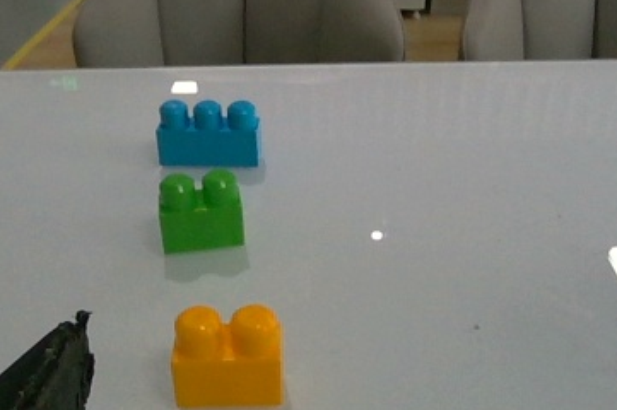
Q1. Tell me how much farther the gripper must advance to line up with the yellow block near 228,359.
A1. 200 mm

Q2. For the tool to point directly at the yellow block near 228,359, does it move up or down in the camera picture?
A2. down

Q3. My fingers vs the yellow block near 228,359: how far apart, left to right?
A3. left 42 mm

